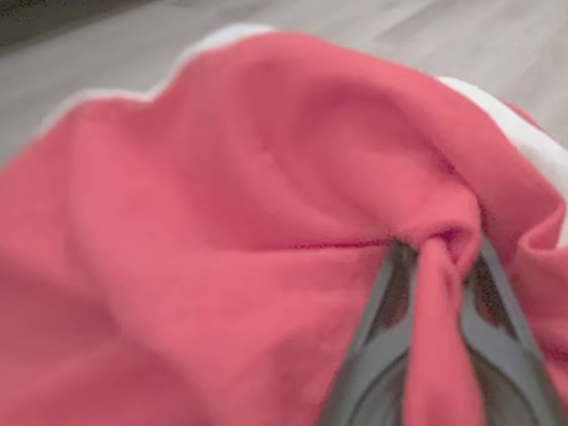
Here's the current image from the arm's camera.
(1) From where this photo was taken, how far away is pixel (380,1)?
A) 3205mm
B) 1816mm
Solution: B) 1816mm
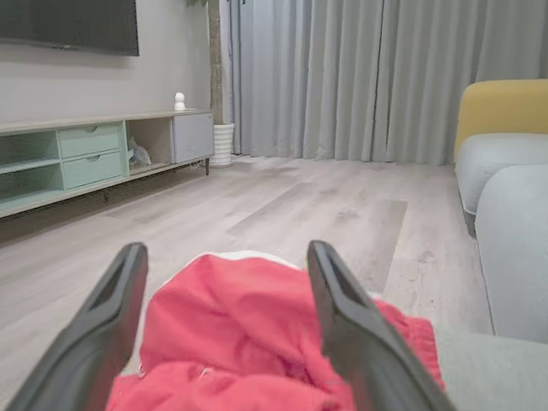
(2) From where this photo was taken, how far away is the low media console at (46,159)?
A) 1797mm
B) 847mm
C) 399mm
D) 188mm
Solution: A) 1797mm
